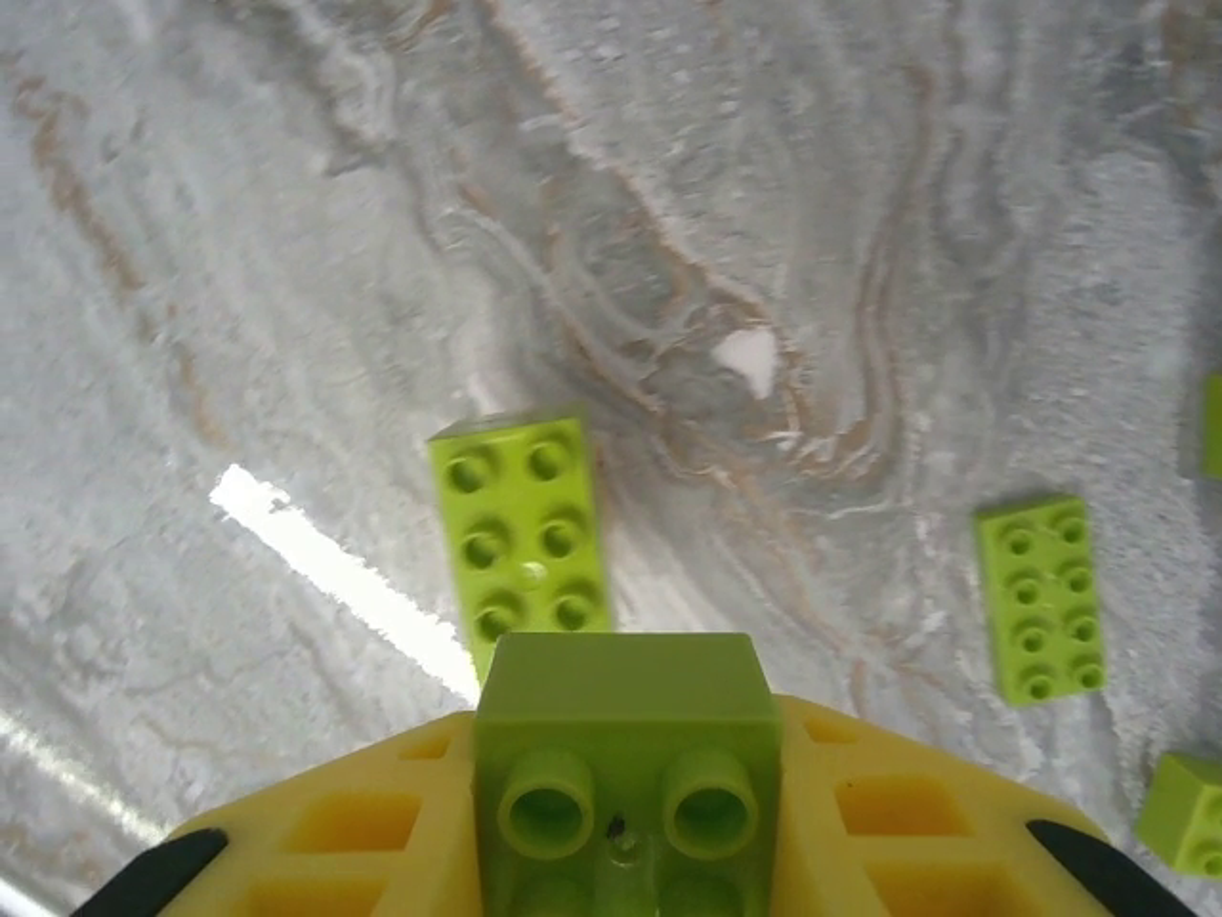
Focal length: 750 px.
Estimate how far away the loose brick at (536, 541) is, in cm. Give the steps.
Actual span: about 3.1 cm
Endpoints: (449, 559), (599, 529)
Apparent span = sqrt((599 - 449)^2 + (559 - 529)^2) = 153 px
Distance = focal length * actual span / apparent span = 750 * 3.1 / 153 = 15.2 cm
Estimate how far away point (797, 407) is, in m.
0.228
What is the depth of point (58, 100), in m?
0.211
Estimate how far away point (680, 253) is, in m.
0.220
